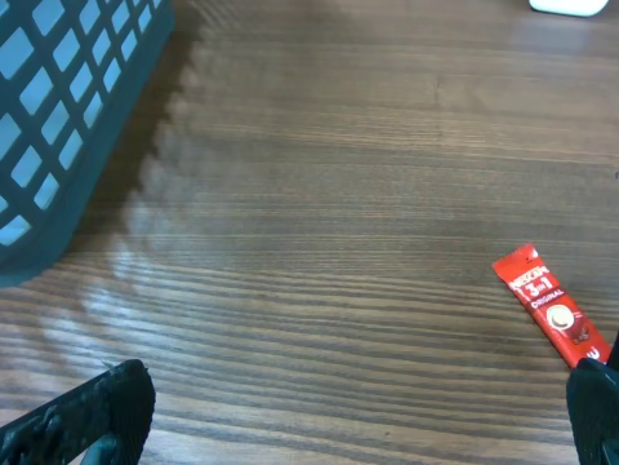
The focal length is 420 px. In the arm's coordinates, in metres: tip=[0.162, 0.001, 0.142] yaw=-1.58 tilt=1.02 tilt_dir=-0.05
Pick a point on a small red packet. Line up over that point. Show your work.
Small red packet: at (569, 328)
Going straight down, the gripper lands at: (341, 447)
Offset right in the image ≈ 0.141 m
Offset up in the image ≈ 0.068 m
Image right, in the arm's axes = (cos(yaw), sin(yaw)) = (cos(-1.58), sin(-1.58)) = (-0.009, -1.000)
Image up, in the arm's axes = (-sin(yaw), cos(yaw)) = (1.000, -0.009)
Move = offset right * image right + offset up * image up = 0.141 * (-0.009, -1.000) + 0.068 * (1.000, -0.009) = (0.067, -0.142) m
Target = tip + move = (0.162, 0.001) + (0.067, -0.142) = (0.229, -0.141) m
Distance to move = sqrt(0.067^2 + (-0.142)^2) = 0.157 m
Lined up already (within 0.02 m)? 0.157 >= 0.02, so no
